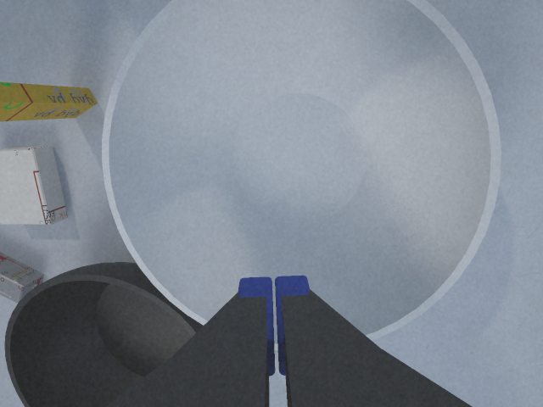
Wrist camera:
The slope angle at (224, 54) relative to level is 50 degrees.
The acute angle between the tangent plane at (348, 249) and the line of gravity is 47 degrees.
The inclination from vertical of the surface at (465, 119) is 21 degrees.
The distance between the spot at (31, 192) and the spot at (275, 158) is 16.1 centimeters.
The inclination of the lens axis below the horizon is 72 degrees.
